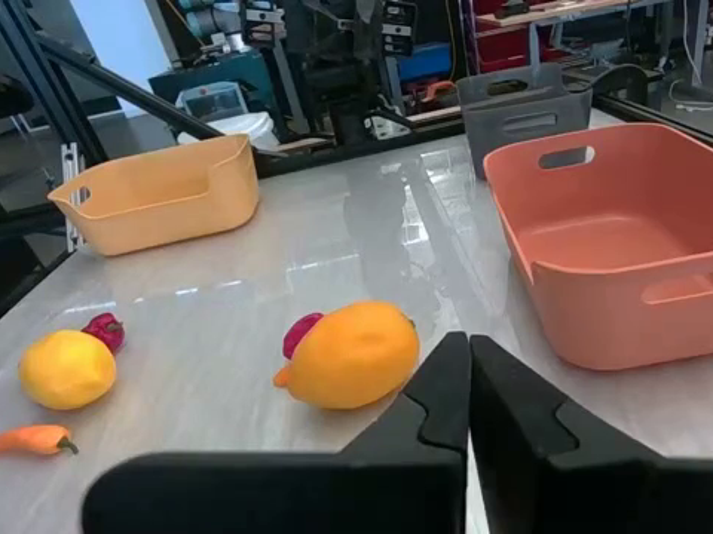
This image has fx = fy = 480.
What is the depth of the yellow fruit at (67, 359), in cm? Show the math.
Real size ≈ 5.0 cm
Edges: (67, 331), (67, 408)
Apparent size = 408 − 331 = 77 px
Depth = focal length × real size / apparent size = 480 × 5.0 / 77 = 31.2 cm
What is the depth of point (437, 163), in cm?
62.6
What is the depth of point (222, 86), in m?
2.274
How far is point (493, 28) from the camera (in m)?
3.196
